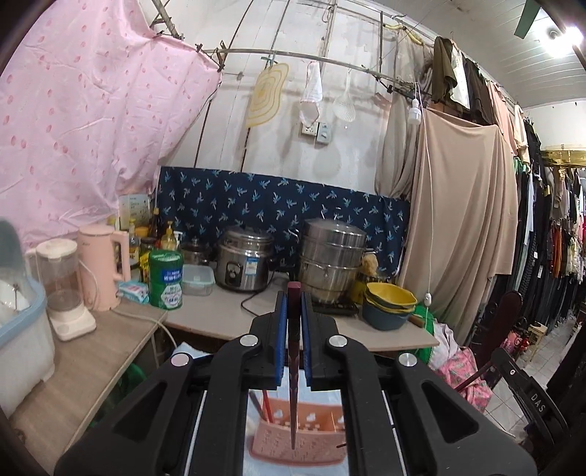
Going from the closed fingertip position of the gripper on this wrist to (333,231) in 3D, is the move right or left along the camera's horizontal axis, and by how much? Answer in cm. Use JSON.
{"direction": "right", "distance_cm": 14.8}

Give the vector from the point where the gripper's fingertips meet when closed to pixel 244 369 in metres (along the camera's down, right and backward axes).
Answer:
(0.009, -0.016, 0.066)

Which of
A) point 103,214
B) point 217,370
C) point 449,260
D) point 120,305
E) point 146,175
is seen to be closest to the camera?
point 217,370

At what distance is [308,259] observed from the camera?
2.895 feet

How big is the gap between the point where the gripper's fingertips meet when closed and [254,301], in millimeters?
812

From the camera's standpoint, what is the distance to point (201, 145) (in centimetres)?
116.6

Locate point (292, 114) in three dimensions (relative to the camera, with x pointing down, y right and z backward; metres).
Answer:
(-0.725, -0.010, -1.189)

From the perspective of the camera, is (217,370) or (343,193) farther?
(343,193)

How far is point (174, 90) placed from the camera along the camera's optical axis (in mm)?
812

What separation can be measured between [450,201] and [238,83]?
4.712ft

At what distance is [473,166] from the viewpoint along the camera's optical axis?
3.209 ft

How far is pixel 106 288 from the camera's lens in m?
0.49

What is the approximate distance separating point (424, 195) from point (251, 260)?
3.150 feet

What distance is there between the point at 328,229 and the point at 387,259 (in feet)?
1.70

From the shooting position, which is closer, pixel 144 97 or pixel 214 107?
pixel 144 97

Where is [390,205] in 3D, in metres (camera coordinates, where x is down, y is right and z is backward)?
(-0.180, 0.556, -1.196)

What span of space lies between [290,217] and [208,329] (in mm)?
720

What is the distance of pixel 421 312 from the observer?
112.8 centimetres

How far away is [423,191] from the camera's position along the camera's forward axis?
1.07m

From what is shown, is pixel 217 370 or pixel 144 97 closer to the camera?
pixel 217 370

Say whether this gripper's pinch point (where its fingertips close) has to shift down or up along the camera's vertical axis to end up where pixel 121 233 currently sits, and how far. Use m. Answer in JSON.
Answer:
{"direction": "up", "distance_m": 0.046}

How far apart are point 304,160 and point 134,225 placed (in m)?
0.96

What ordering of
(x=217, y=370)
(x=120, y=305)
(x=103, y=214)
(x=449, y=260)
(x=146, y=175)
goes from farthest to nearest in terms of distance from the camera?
(x=449, y=260), (x=146, y=175), (x=103, y=214), (x=120, y=305), (x=217, y=370)

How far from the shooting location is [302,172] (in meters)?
1.26

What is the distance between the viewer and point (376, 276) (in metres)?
1.05

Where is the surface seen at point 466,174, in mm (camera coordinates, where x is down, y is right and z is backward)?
(-372, 1018, -1006)

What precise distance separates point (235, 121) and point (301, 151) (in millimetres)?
434
